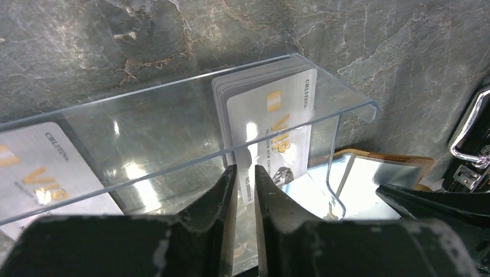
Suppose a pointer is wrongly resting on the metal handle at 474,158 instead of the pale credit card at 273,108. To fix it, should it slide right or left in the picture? Left
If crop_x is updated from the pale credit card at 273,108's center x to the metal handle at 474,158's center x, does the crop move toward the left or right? Right
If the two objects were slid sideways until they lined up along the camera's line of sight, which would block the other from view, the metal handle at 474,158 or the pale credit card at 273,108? The pale credit card
